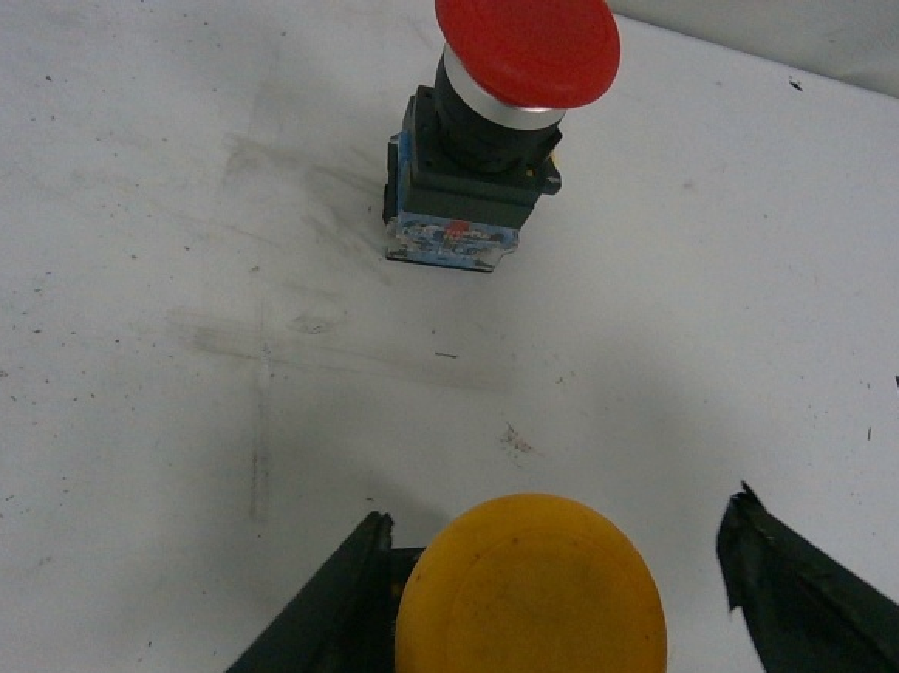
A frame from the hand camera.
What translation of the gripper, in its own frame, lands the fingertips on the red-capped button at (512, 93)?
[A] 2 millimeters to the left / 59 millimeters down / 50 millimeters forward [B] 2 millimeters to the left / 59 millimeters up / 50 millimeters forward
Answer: B
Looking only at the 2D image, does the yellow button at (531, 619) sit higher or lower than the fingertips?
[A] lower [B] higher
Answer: A
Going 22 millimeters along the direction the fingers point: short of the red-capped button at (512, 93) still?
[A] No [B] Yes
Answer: B
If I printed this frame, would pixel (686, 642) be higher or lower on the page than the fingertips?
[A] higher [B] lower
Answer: B
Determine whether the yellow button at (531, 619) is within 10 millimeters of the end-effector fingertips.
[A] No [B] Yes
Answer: A
